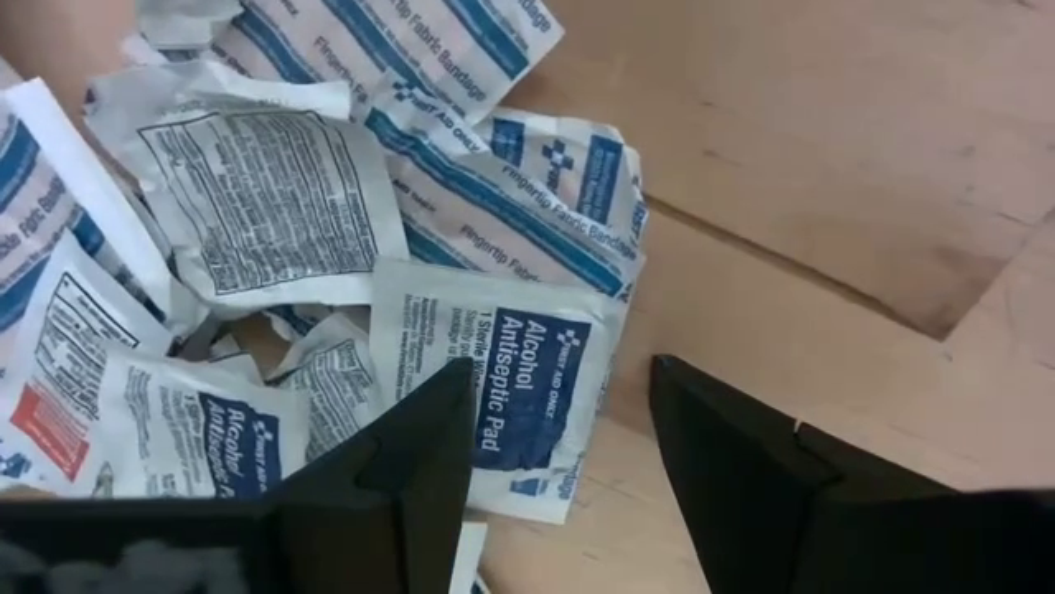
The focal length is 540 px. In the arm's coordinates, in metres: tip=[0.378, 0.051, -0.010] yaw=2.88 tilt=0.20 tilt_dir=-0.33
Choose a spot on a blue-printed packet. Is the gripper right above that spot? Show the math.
Blue-printed packet: pixel (215, 426)
Spot straight below the gripper: (579, 390)
Gap right in the image ≈ -0.074 m
Gap up in the image ≈ -0.009 m
Image right, in the arm's axes = (cos(yaw), sin(yaw)) = (cos(2.88), sin(2.88)) = (-0.966, 0.259)
Image up, in the arm's axes = (-sin(yaw), cos(yaw)) = (-0.259, -0.966)
Move = gap right · image right + gap up · image up = -0.074 · (-0.966, 0.259) + (-0.009) · (-0.259, -0.966) = (0.074, -0.010) m
Target = tip + move = (0.378, 0.051) + (0.074, -0.010) = (0.452, 0.041) m
Length of the move = √(0.074² + (-0.010)²) = 0.075 m
Lined up (within 0.02 m)? 0.075 ≥ 0.02, so no
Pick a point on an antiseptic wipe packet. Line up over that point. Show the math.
Antiseptic wipe packet: pixel (83, 312)
Spot straight below the gripper: (579, 390)
Gap right in the image ≈ -0.107 m
Gap up in the image ≈ 0.012 m
Image right, in the arm's axes = (cos(yaw), sin(yaw)) = (cos(2.88), sin(2.88)) = (-0.966, 0.259)
Image up, in the arm's axes = (-sin(yaw), cos(yaw)) = (-0.259, -0.966)
Move = gap right · image right + gap up · image up = -0.107 · (-0.966, 0.259) + 0.012 · (-0.259, -0.966) = (0.100, -0.039) m
Target = tip + move = (0.378, 0.051) + (0.100, -0.039) = (0.478, 0.012) m
Length of the move = √(0.100² + (-0.039)²) = 0.107 m
Lined up already (within 0.02 m)? 0.107 ≥ 0.02, so no
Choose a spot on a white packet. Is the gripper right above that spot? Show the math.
White packet: pixel (261, 175)
Spot straight below the gripper: (579, 390)
Gap right in the image ≈ -0.062 m
Gap up in the image ≈ 0.041 m
Image right, in the arm's axes = (cos(yaw), sin(yaw)) = (cos(2.88), sin(2.88)) = (-0.966, 0.259)
Image up, in the arm's axes = (-sin(yaw), cos(yaw)) = (-0.259, -0.966)
Move = gap right · image right + gap up · image up = -0.062 · (-0.966, 0.259) + 0.041 · (-0.259, -0.966) = (0.049, -0.056) m
Target = tip + move = (0.378, 0.051) + (0.049, -0.056) = (0.427, -0.005) m
Length of the move = √(0.049² + (-0.056)²) = 0.074 m
Lined up (within 0.02 m)? 0.074 ≥ 0.02, so no
